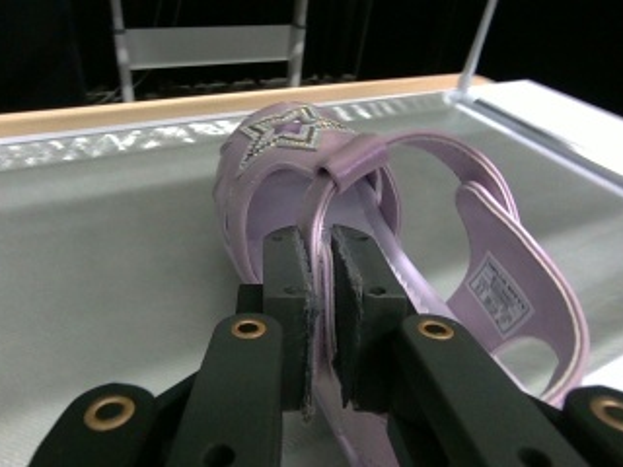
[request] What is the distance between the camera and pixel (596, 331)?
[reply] The distance from the camera to pixel (596, 331) is 0.201 metres.
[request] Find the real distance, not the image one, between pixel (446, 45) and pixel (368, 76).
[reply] A string stretched from pixel (446, 45) to pixel (368, 76) would measure 0.418 metres.
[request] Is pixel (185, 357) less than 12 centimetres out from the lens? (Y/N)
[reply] N.
